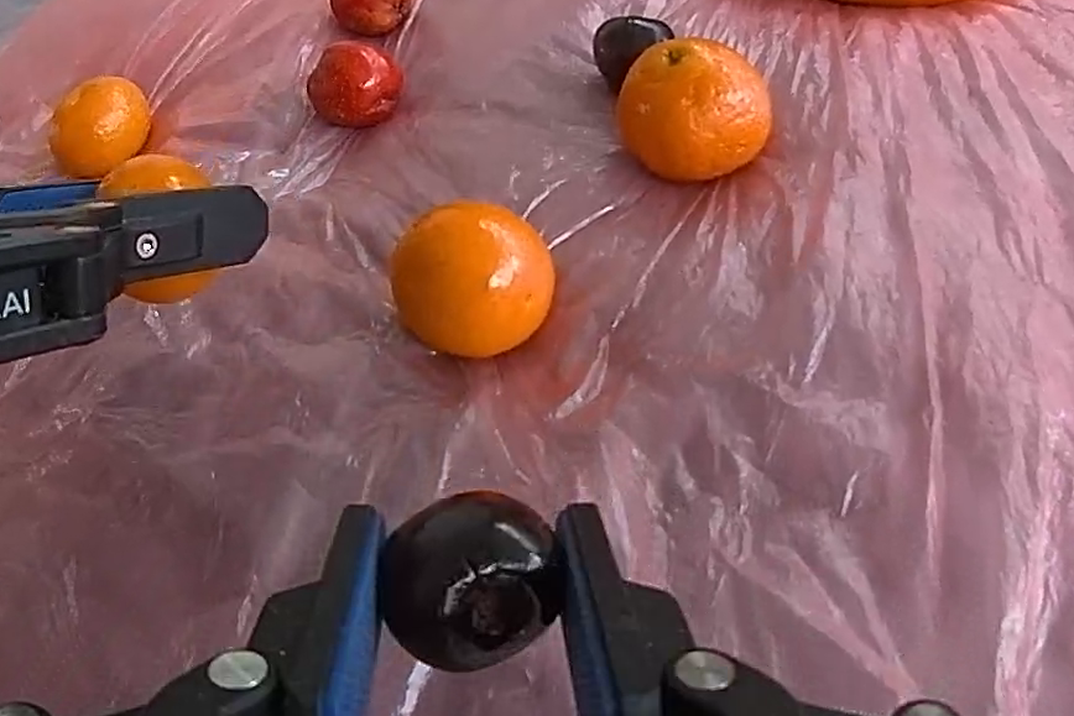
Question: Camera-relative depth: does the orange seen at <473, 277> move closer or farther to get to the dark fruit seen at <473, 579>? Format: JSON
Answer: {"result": "closer"}

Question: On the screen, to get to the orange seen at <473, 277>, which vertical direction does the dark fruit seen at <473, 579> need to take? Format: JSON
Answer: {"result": "up"}

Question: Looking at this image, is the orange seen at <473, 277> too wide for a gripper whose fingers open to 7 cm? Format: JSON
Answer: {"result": false}

